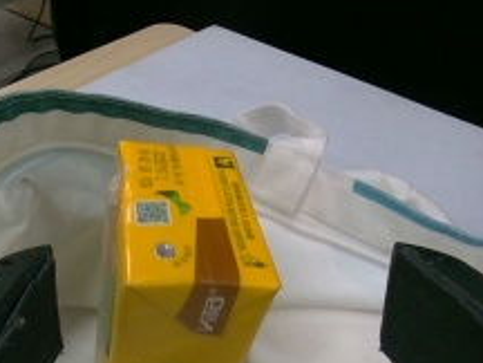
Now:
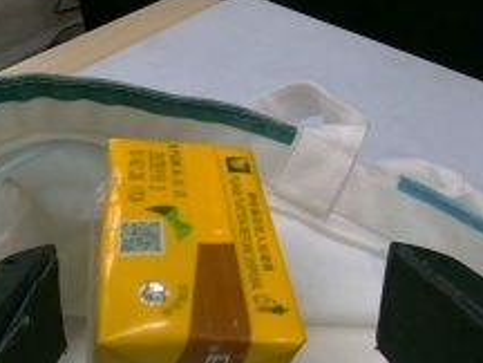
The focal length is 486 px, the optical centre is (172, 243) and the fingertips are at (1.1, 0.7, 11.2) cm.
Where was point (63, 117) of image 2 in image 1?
[72, 128]
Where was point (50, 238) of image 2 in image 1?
[56, 233]
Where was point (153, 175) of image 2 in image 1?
[158, 169]
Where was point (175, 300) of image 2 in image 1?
[182, 256]
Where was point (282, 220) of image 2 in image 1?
[258, 214]
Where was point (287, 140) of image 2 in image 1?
[260, 149]
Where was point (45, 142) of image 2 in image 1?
[55, 149]
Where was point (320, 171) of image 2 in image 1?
[288, 176]
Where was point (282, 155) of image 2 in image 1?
[256, 163]
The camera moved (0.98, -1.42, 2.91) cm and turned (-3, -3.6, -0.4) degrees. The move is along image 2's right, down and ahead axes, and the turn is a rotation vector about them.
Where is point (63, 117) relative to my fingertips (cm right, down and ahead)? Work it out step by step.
Match in image 1: (72, 128)
Lens distortion: small
Without the rotation = (72, 128) rotated by (3, 3.6, 0.4) degrees = (103, 102)
Shift in x = 103 − 63 = 40 px
Pixels from centre = 103 − 172 = -69 px
Depth = (focal length × move right − pixels from centre × move ahead) ÷ shift = (486 × 0.98 − (-69) × 2.91) ÷ 40 = (476.28 − (-200.79)) ÷ 40 = 677.07 ÷ 40 = 16.9 cm
Right of the camera = (x − centre x) × depth ÷ focal length = (63 − 172) × 16.9 ÷ 486 = -3.8 cm
Down from the camera = (y − centre y) × depth ÷ focal length = (117 − 243) × 16.9 ÷ 486 = -4.4 cm
From the fingertips = (right, down, depth) − fingertips = (-3.8, -4.4, 16.9) − (1.1, 0.7, 11.2) = (-4.9, -5.1, 5.7) cm
Between the fingers? no
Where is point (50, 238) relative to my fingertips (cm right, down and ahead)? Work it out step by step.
Match in image 1: (56, 233)
Lens distortion: small
Without the rotation = (56, 233) rotated by (3, 3.6, 0.4) degrees = (88, 207)
Shift in x = 88 − 50 = 38 px
Pixels from centre = 88 − 172 = -84 px
Depth = (focal length × move right − pixels from centre × move ahead) ÷ shift = (486 × 0.98 − (-84) × 2.91) ÷ 38 = (476.28 − (-244.44)) ÷ 38 = 720.72 ÷ 38 = 19.0 cm
Right of the camera = (x − centre x) × depth ÷ focal length = (50 − 172) × 19.0 ÷ 486 = -4.8 cm
Down from the camera = (y − centre y) × depth ÷ focal length = (238 − 243) × 19.0 ÷ 486 = -0.2 cm
From the fingertips = (right, down, depth) − fingertips = (-4.8, -0.2, 19.0) − (1.1, 0.7, 11.2) = (-5.9, -0.9, 7.8) cm
Between the fingers? no
